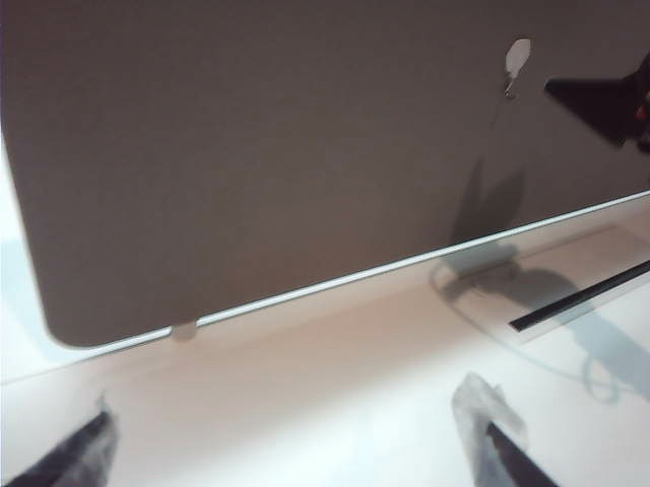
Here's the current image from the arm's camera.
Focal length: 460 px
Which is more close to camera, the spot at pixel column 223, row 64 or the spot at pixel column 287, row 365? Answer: the spot at pixel column 223, row 64
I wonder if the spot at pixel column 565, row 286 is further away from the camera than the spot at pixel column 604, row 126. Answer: yes
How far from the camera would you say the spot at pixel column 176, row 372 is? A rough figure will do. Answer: 0.38 m
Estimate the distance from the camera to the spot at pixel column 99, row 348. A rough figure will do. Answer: 0.39 m
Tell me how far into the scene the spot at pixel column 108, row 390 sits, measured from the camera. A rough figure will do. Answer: 0.36 m
